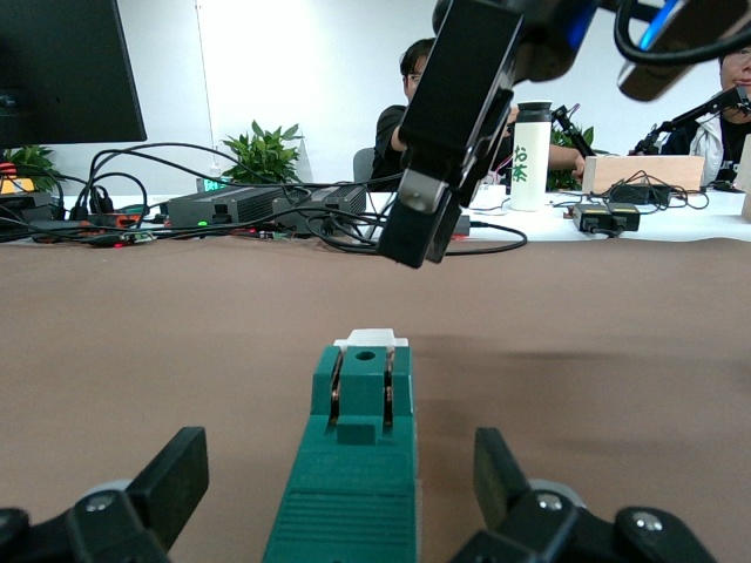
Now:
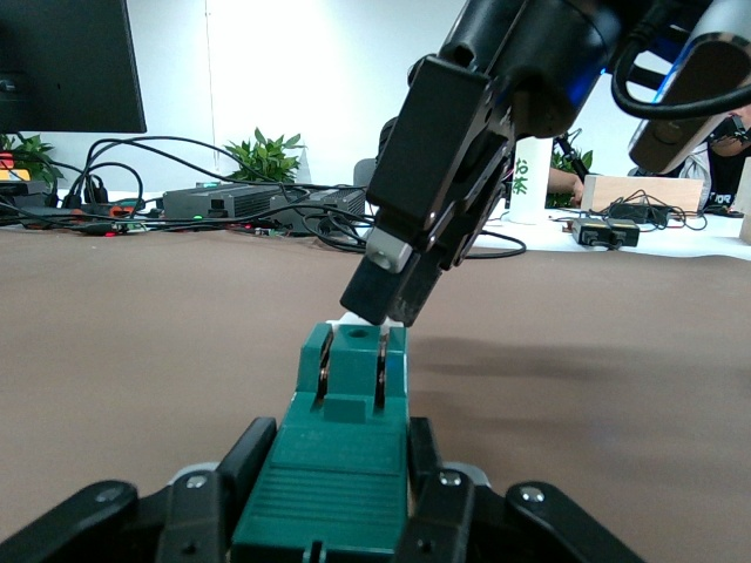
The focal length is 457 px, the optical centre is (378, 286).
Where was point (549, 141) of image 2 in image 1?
[548, 121]
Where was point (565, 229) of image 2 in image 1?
[565, 215]
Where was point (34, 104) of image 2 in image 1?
[35, 118]
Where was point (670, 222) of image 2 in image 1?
[672, 201]
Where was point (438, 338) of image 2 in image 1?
[442, 342]
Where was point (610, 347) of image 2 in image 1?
[610, 345]
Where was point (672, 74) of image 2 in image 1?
moved
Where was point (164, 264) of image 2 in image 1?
[174, 275]
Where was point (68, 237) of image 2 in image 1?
[78, 250]
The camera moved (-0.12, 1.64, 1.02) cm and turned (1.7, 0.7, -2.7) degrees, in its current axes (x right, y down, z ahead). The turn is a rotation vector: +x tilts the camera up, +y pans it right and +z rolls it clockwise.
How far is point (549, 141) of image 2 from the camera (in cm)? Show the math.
Match in image 1: (548, 121)
Lens distortion: small
Without the rotation = (548, 121) rotated by (-1.7, -0.7, 2.7) degrees = (547, 145)
Disparity in y = 145 - 141 = 4 px, too small to triangulate
Estimated depth: about 90.5 cm
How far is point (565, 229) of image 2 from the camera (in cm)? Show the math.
Match in image 1: (565, 215)
Lens distortion: small
Without the rotation = (565, 215) rotated by (-1.7, -0.7, 2.7) degrees = (561, 238)
Disparity in y = 238 - 229 = 9 px, too small to triangulate
Estimated depth: about 87.6 cm
